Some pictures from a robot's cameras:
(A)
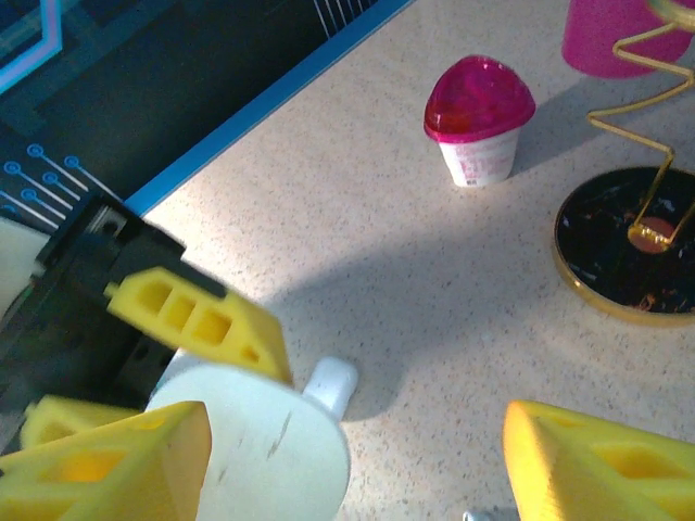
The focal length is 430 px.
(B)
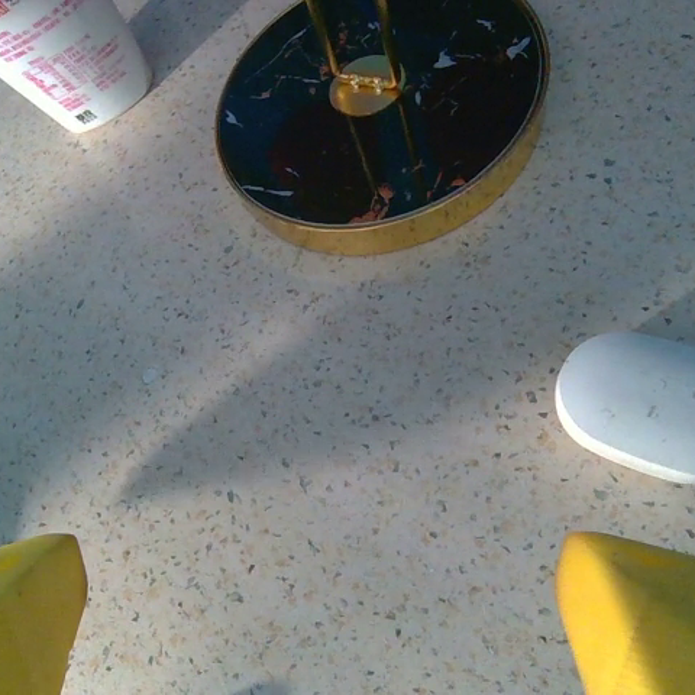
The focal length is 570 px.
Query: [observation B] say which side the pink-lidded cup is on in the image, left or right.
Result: Left
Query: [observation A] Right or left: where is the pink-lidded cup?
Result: Right
